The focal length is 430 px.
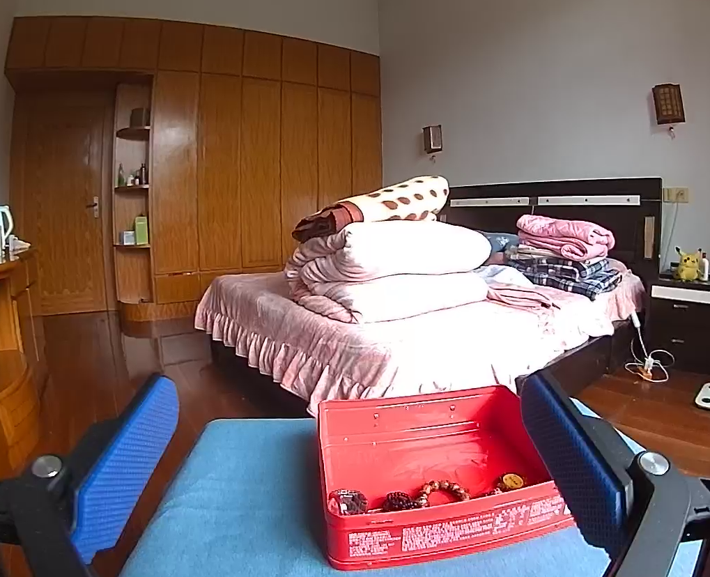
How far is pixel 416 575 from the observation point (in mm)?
303

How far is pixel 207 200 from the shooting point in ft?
10.90

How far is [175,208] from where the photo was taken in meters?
3.19

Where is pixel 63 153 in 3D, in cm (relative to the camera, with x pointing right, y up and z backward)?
(-255.1, 112.3, -298.0)

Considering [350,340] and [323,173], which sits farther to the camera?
[323,173]

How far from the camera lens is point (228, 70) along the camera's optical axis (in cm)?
322.3

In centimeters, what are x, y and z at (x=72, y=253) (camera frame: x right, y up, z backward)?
(-247.8, 25.9, -316.6)

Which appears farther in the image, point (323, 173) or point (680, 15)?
point (323, 173)

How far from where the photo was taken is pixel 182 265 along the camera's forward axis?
10.773 feet

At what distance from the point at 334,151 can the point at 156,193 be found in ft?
5.59

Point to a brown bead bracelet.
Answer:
[444, 486]

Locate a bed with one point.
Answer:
[418,328]

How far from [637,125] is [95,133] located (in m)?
4.20

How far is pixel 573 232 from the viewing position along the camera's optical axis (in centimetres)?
176.6

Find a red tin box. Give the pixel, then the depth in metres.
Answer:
(439,527), 0.311 metres

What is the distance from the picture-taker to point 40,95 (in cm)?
274.1

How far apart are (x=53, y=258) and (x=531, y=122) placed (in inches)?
159.45

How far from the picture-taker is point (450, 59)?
3280 mm

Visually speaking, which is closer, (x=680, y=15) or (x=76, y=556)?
(x=76, y=556)

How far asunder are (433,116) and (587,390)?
106.99 inches
